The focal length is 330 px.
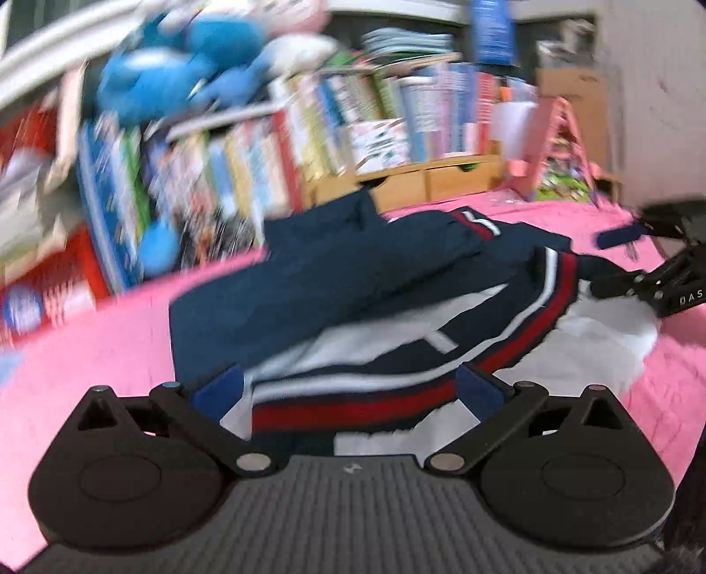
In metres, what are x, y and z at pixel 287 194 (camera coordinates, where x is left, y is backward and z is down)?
(0.109, -0.539, -0.155)

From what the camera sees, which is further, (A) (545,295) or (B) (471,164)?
(B) (471,164)

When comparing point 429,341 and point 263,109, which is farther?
point 263,109

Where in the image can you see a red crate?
(53, 283)

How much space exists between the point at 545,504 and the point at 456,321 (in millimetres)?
236

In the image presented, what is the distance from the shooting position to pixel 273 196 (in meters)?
0.54

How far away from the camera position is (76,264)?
14.24 inches

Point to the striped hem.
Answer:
(353, 406)

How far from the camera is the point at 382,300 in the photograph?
30.0cm

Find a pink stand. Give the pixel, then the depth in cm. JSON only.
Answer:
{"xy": [561, 146], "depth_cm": 52.9}

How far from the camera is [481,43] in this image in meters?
0.58

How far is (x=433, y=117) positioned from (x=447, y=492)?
690 mm

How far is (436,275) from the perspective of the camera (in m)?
0.34

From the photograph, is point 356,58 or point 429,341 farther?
point 356,58

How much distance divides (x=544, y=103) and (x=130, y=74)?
2.442 ft

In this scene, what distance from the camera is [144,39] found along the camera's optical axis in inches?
13.49

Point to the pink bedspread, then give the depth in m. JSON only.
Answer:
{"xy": [88, 353], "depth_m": 0.306}

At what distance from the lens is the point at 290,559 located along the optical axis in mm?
36

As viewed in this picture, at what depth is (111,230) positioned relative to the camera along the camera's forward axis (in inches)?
15.39

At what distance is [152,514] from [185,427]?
3.1 cm

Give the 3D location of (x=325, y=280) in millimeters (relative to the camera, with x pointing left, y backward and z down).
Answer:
(26, -329, -5)

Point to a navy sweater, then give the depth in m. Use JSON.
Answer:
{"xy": [336, 283], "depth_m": 0.322}
